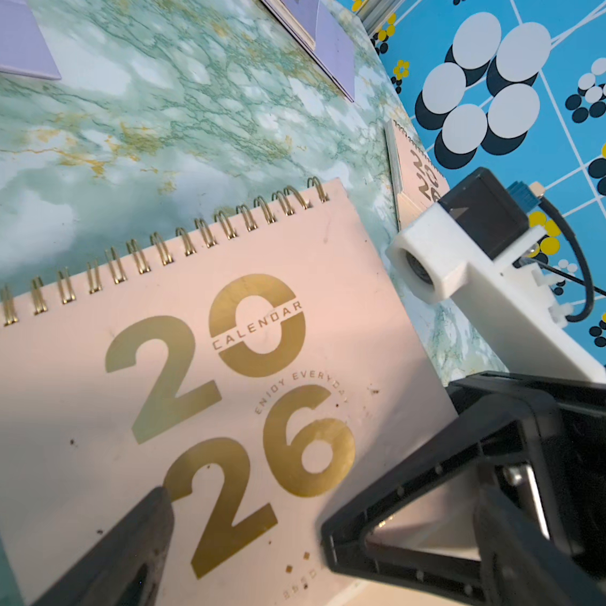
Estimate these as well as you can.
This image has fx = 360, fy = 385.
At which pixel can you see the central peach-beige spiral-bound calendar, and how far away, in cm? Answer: <53, 423>, 11.5 cm
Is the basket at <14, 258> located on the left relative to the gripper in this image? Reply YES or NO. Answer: Can't see any basket
